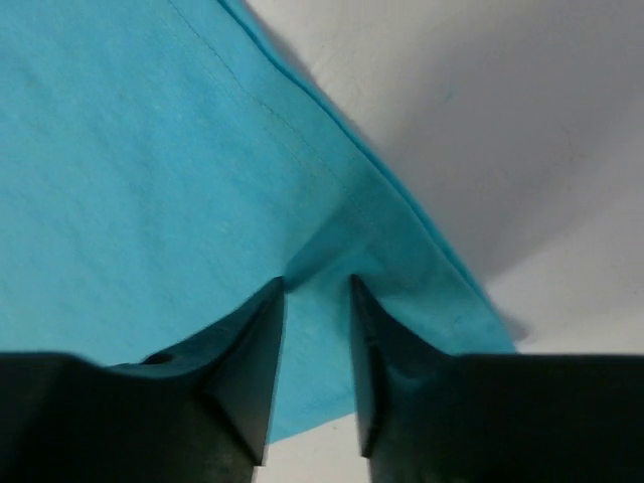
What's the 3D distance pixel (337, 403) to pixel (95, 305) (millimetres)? 123
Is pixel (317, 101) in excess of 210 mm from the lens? no
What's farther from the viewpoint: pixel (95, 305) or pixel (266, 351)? pixel (95, 305)
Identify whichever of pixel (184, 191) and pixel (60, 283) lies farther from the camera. pixel (60, 283)
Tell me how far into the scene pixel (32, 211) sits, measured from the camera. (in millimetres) 166
